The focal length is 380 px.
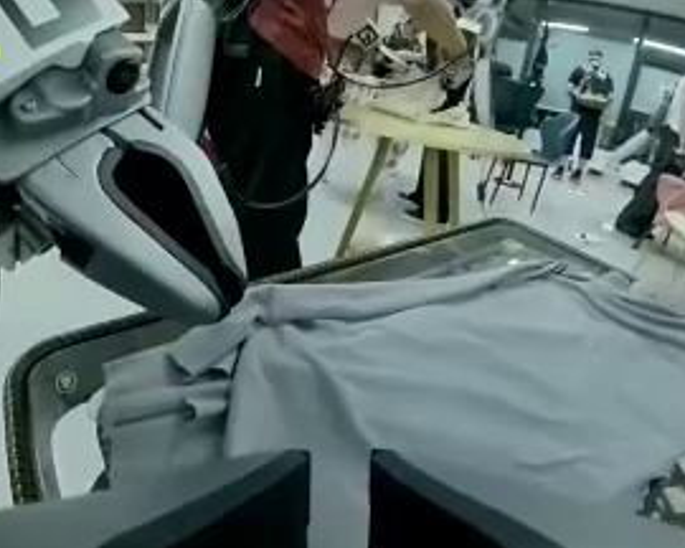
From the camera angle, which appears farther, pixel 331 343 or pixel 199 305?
pixel 331 343

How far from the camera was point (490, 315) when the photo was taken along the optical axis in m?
0.321

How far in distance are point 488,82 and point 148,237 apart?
2.361 meters

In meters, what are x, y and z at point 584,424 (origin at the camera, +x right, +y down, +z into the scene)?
(0.157, 0.099, 0.216)

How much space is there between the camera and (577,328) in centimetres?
31.7

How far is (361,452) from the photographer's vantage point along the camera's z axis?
0.200 meters

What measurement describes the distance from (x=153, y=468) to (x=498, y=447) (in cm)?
19.0

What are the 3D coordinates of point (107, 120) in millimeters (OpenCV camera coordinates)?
(-111, -72, 158)

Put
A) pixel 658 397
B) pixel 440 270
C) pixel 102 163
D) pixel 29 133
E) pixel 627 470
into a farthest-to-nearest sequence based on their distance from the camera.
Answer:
pixel 440 270
pixel 658 397
pixel 627 470
pixel 102 163
pixel 29 133

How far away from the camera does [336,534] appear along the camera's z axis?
16.0 cm

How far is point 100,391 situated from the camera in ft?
0.691

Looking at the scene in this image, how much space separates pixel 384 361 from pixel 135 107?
0.713 ft

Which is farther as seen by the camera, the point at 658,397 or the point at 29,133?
the point at 658,397

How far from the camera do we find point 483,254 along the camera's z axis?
0.466 m

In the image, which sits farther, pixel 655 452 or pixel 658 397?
pixel 658 397

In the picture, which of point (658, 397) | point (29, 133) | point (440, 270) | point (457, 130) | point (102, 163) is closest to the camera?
point (29, 133)

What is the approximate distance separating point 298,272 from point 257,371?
0.463 feet

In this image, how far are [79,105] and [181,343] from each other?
0.161 m

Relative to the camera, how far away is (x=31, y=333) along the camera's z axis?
1156 mm

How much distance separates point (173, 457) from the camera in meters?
0.181

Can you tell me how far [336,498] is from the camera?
17.6cm

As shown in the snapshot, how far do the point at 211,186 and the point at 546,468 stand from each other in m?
0.241

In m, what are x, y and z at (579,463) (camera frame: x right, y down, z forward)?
(0.137, 0.111, 0.190)
